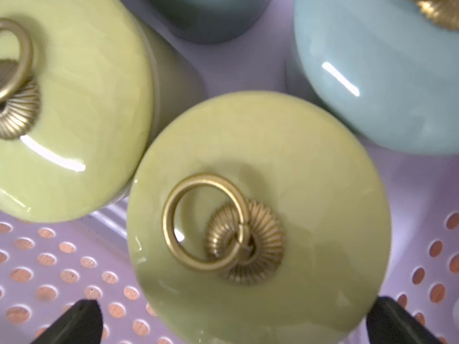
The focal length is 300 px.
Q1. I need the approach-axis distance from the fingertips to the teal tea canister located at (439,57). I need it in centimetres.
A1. 1.5 cm

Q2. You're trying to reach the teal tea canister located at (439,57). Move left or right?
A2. right

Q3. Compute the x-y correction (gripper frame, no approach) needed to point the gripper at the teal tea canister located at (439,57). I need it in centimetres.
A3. right: 5.1 cm / up: 7.4 cm

